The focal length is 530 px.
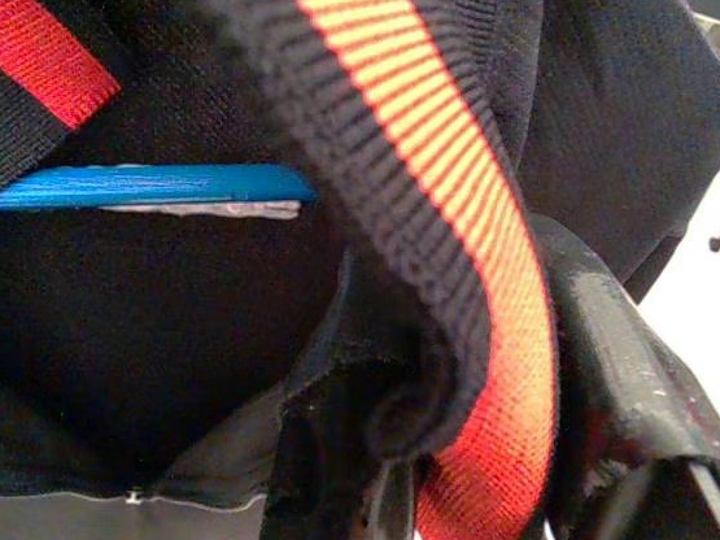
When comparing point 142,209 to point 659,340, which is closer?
point 659,340

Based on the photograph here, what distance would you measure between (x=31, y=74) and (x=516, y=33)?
76 millimetres

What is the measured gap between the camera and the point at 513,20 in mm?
78

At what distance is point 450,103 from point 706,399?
0.138 ft

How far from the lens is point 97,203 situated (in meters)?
0.09

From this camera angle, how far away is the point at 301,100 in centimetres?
5.3

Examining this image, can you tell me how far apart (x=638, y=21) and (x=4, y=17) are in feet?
0.34

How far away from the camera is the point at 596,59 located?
0.09m

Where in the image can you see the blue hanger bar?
(138, 184)

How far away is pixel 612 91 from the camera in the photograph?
0.305 feet

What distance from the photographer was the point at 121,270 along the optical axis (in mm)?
114

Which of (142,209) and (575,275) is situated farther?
(142,209)

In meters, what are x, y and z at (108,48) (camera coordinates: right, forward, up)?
(-0.042, 0.087, 0.037)

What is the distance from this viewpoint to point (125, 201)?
0.310ft

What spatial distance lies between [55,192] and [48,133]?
0.01m

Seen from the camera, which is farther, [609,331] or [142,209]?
[142,209]

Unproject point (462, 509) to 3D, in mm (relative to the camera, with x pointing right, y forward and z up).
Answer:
(12, 61, -28)

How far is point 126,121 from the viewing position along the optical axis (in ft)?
0.31
